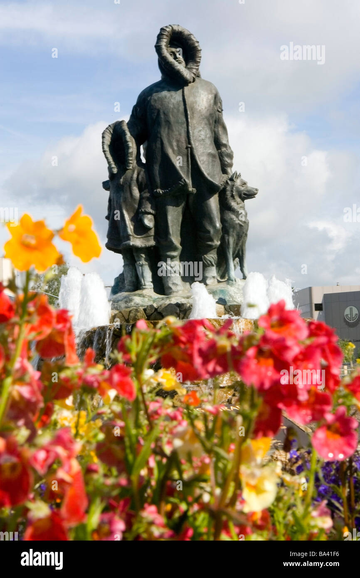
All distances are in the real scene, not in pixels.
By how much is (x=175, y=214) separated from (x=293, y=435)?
7.32 metres

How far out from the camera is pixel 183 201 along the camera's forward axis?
8375 millimetres

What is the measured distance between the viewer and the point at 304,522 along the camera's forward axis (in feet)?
3.53

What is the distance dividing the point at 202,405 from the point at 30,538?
2.68 feet

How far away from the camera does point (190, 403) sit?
4.49 ft

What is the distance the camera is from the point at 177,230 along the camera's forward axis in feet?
27.5

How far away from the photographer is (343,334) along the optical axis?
55.9 meters

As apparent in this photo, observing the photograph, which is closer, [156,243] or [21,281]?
[21,281]

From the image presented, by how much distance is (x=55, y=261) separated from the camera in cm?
96

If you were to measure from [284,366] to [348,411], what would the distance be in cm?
48

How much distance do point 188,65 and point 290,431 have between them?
26.4ft

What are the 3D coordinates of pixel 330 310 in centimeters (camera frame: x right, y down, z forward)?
(1587, 230, 5775)

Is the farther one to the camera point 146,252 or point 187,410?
point 146,252

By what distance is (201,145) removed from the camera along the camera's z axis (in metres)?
8.30

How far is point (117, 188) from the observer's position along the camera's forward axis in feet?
27.9

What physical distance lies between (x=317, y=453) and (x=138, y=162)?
790cm

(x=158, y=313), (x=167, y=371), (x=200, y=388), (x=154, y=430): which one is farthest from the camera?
(x=158, y=313)

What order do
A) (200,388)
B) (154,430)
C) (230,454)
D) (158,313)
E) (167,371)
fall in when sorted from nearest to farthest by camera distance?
(154,430) → (230,454) → (167,371) → (200,388) → (158,313)

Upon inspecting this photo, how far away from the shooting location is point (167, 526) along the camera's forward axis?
3.41ft

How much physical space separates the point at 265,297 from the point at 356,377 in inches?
289

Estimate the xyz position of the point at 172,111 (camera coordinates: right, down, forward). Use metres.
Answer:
(-0.12, -2.65, 8.20)

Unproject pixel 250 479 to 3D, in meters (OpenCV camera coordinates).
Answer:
(0.13, 0.34, 0.98)

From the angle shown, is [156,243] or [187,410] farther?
[156,243]
